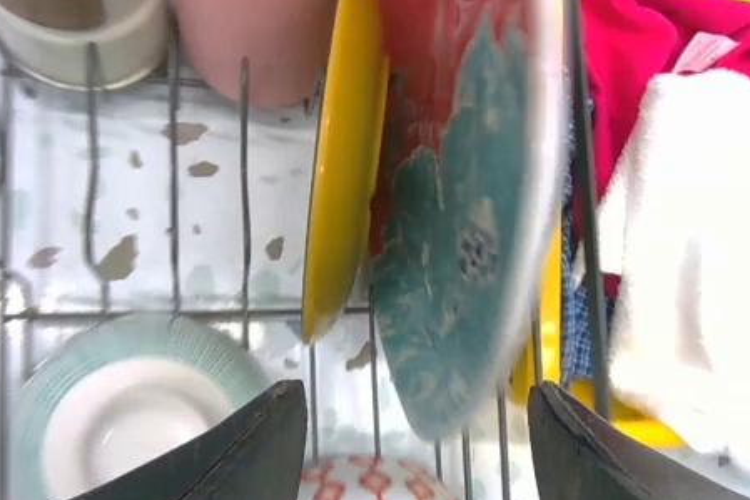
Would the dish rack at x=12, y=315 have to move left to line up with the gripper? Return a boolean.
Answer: false
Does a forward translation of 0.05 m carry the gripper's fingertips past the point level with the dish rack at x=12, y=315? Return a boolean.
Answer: false
